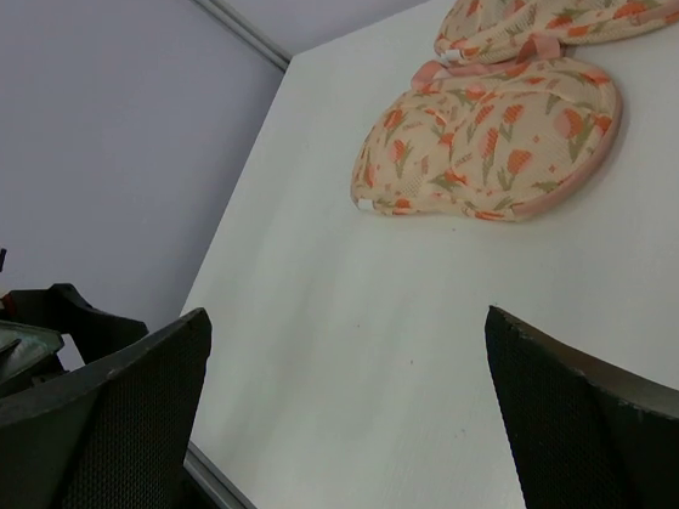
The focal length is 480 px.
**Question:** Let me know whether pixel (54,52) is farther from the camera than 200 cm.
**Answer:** No.

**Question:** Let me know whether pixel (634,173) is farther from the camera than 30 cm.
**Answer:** Yes.

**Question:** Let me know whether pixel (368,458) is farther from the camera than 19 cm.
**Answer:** Yes.

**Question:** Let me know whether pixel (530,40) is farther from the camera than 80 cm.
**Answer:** No.

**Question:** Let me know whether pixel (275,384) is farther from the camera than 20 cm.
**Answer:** Yes.

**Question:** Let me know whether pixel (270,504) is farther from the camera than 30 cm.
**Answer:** Yes.

